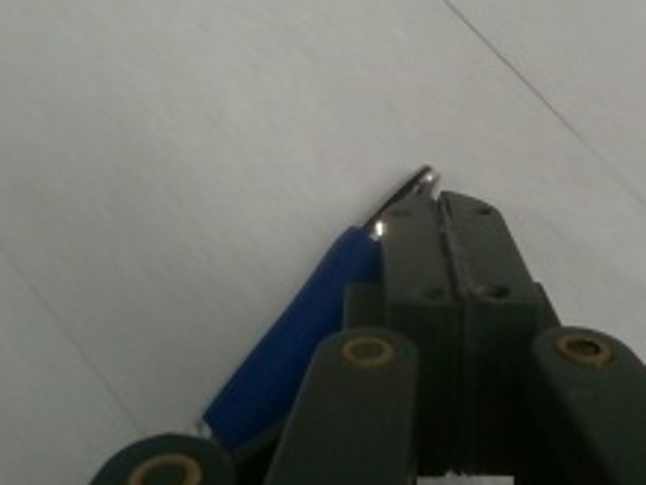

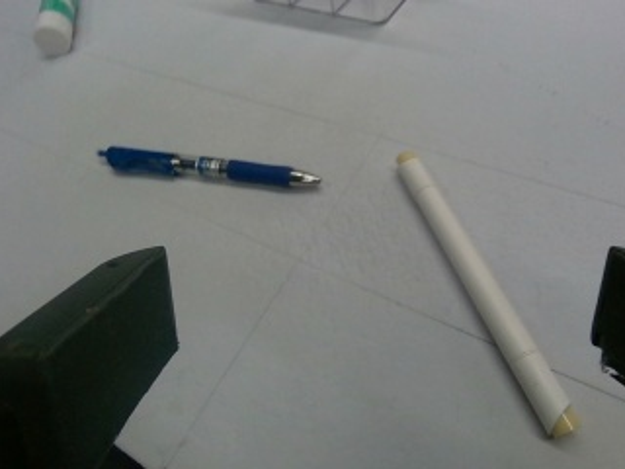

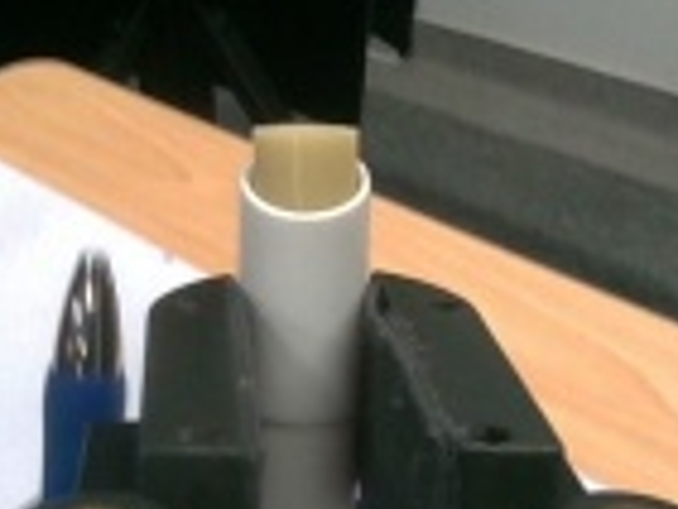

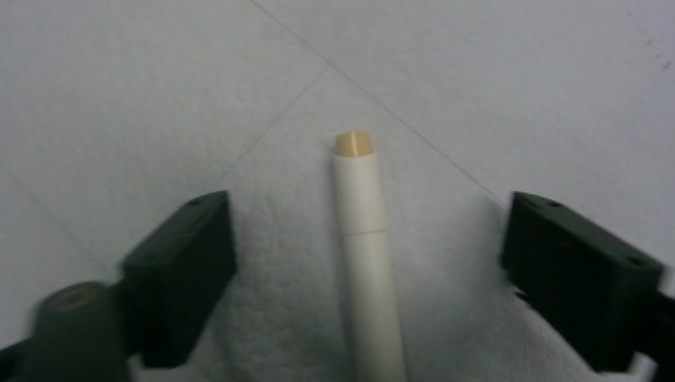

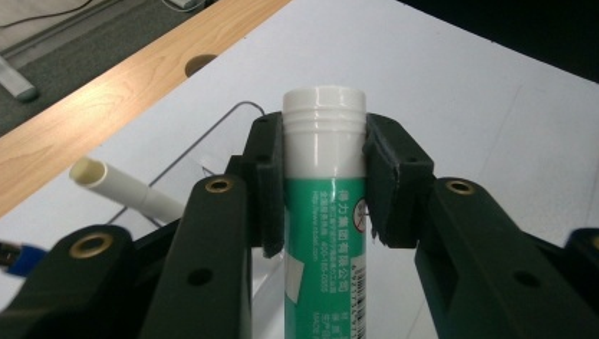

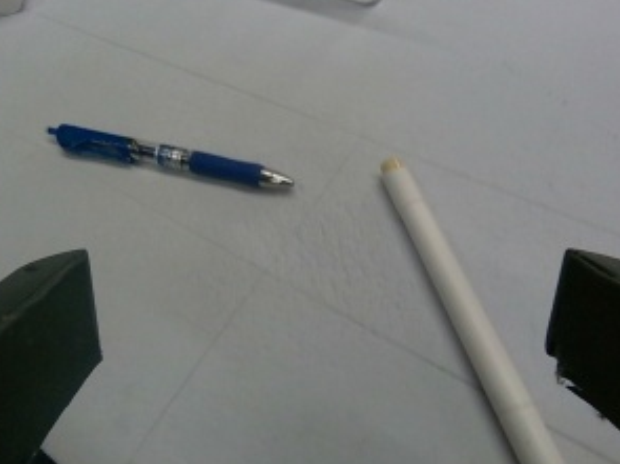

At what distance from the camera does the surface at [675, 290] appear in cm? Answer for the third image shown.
140.5 centimetres.
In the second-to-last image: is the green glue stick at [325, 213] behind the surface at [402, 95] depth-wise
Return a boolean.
False
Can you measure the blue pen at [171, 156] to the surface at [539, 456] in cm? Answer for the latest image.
20.5 centimetres.
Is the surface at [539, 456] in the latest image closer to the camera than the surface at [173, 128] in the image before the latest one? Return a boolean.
True
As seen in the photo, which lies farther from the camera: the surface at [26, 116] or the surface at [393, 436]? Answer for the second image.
The surface at [26, 116].
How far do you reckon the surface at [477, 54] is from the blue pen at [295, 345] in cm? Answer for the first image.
6.7 centimetres.
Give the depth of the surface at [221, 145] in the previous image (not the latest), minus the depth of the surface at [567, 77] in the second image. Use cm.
-6.7 centimetres.
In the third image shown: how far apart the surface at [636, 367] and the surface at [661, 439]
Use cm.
3.3 centimetres.
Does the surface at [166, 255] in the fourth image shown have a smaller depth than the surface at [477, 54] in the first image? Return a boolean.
True
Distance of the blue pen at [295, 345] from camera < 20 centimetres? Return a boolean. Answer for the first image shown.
True
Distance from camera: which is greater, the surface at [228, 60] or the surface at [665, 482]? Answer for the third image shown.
The surface at [228, 60].
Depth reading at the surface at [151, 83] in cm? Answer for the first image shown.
12.2 centimetres.
